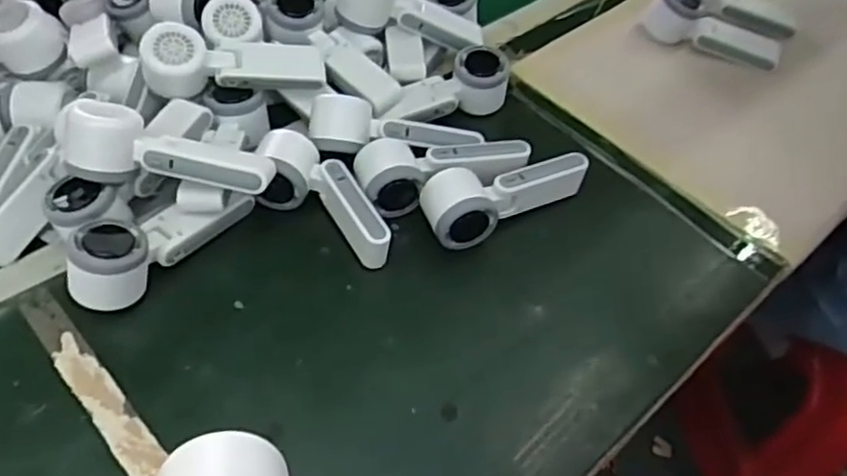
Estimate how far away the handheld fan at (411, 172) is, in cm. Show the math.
Edges: (370, 199), (528, 142)
Physical size ≈ 15.8 cm
Size in the image = √((528 − 370)² + (199 − 142)²) = 168 px
Focal length ≈ 690 px
Depth = focal length × physical size ÷ size in the image = 690 × 15.8 ÷ 168 = 64.9 cm
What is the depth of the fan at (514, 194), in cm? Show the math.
Edges: (432, 231), (584, 154)
Physical size ≈ 15.7 cm
Size in the image = √((584 − 432)² + (231 − 154)²) = 170 px
Depth = focal length × physical size ÷ size in the image = 690 × 15.7 ÷ 170 = 63.7 cm
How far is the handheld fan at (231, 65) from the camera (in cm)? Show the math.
Edges: (140, 61), (324, 61)
Physical size ≈ 17.3 cm
Size in the image = 324 − 140 = 184 px
Depth = focal length × physical size ÷ size in the image = 690 × 17.3 ÷ 184 = 64.9 cm
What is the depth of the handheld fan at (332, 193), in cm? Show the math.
Edges: (255, 152), (391, 235)
Physical size ≈ 14.3 cm
Size in the image = √((391 − 255)² + (235 − 152)²) = 159 px
Depth = focal length × physical size ÷ size in the image = 690 × 14.3 ÷ 159 = 62.1 cm
